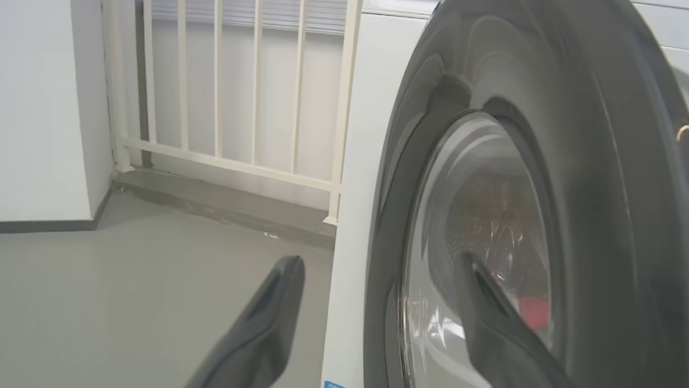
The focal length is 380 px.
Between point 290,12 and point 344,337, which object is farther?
point 290,12

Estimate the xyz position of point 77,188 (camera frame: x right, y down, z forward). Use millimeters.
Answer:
(-1000, -17, 1509)

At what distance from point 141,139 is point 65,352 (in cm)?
113.7

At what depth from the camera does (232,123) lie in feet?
5.308

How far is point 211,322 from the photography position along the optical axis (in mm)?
1010

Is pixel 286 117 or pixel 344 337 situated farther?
pixel 286 117

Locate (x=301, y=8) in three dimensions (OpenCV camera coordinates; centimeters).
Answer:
(-14.2, -63.9, 139.2)

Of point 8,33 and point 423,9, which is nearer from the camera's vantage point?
point 423,9

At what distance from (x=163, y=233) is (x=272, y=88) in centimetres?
69.6

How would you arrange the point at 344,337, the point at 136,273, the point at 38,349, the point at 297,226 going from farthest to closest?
the point at 297,226
the point at 136,273
the point at 38,349
the point at 344,337

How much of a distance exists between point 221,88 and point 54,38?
1.784 ft

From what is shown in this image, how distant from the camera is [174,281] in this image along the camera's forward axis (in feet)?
3.917

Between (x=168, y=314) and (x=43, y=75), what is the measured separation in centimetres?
98.1

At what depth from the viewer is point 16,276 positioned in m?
1.173

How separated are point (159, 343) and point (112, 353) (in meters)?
0.097

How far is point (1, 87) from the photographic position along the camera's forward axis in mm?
1370

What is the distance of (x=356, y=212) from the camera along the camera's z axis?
56.2cm

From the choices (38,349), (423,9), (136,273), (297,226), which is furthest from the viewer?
(297,226)

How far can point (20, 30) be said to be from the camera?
1346 mm

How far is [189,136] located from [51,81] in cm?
48.4

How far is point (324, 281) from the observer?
125.1 centimetres

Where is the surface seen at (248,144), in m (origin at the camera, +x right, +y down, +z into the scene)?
(-0.384, -0.196, 1.622)

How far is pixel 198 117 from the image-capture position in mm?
1666
